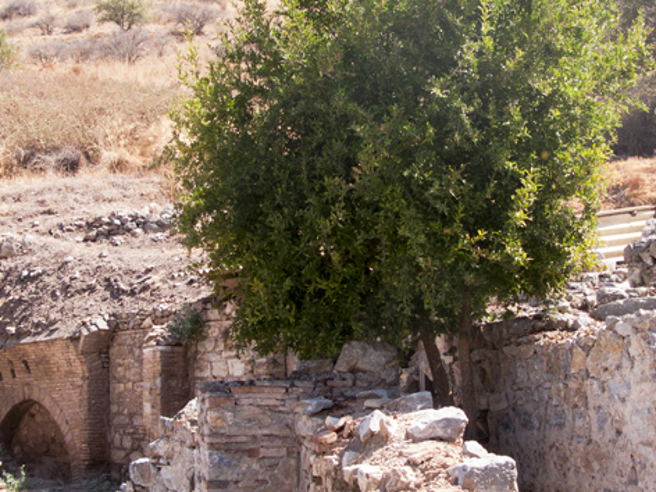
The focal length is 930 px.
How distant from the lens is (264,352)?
8.81 metres

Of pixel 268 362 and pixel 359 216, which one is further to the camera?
pixel 268 362

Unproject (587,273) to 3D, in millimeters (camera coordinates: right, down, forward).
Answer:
(2954, 311, 10437)

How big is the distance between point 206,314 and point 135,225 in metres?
5.34

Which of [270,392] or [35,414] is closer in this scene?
[270,392]

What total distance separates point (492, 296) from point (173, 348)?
22.0 ft

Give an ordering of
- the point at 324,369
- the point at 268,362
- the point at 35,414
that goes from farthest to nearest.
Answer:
the point at 35,414 → the point at 268,362 → the point at 324,369

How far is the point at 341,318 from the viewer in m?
8.31

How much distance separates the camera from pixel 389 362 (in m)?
8.38

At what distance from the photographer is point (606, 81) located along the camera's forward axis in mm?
8314

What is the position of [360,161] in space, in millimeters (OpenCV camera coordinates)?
(268, -687, 7580)

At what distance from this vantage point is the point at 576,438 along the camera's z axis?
6767 mm

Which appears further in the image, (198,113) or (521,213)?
(198,113)

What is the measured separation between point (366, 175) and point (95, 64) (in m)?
24.8

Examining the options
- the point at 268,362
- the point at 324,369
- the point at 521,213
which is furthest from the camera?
the point at 268,362

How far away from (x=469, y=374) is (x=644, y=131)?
1463 cm

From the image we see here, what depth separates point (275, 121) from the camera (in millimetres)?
8376

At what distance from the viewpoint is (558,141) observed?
7.77m

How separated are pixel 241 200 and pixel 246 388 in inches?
66.1

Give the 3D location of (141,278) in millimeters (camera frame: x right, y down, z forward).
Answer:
(-3242, 563, 16513)

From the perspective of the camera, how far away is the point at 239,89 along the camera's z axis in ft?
28.3

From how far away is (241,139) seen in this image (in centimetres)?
840

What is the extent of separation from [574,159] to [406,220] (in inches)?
63.8
